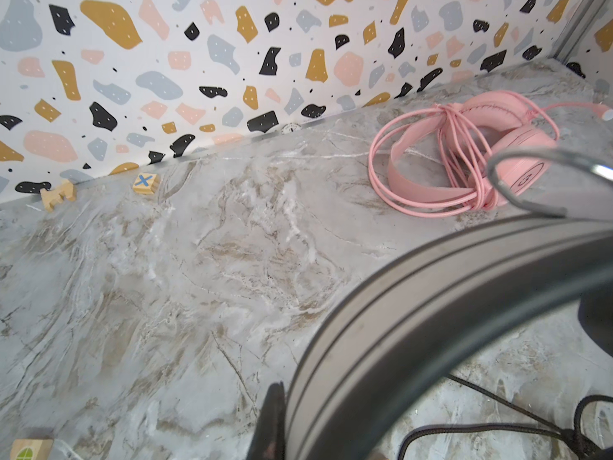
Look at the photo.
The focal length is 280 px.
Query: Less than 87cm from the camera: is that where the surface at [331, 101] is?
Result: Yes.
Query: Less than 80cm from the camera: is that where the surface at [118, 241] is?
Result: Yes.
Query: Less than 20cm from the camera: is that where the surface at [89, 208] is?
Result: No.
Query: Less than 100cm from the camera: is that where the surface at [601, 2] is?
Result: Yes.
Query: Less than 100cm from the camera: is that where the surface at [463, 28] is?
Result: Yes.
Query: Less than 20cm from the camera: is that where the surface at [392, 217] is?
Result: No.
